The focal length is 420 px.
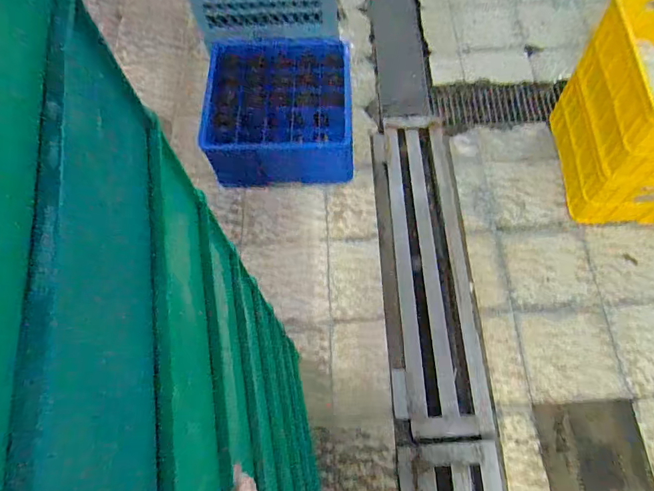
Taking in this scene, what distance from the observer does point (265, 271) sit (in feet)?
4.818

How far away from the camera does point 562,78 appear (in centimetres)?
167.8

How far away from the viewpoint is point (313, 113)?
5.147 ft

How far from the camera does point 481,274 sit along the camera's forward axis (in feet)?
4.509

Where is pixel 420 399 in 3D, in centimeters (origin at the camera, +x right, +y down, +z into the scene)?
(28.6, 46.6, 121.3)

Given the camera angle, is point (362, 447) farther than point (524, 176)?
No

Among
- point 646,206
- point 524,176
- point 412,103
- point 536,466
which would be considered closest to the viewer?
point 536,466

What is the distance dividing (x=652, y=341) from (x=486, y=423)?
63.1 cm

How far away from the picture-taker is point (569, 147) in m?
1.480

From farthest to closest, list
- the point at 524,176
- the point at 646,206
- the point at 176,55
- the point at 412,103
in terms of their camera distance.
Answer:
the point at 176,55 > the point at 412,103 > the point at 524,176 > the point at 646,206

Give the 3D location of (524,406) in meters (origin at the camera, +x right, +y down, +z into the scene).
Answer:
(0.599, 0.488, 1.177)

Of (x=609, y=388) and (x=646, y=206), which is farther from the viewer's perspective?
(x=646, y=206)

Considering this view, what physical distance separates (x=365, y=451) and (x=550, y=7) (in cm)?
214.6

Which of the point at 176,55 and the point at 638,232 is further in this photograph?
the point at 176,55

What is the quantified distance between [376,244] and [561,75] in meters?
1.071

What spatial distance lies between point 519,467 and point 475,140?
1.201m

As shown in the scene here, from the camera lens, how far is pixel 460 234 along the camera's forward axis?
1.458 meters

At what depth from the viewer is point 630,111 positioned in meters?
1.114

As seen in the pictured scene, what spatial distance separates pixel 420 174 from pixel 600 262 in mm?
714

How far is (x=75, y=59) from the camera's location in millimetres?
348

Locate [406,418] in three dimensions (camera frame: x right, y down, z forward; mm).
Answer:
(239, 515, 1189)

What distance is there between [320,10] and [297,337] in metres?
1.143

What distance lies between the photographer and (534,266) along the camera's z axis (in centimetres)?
138.4
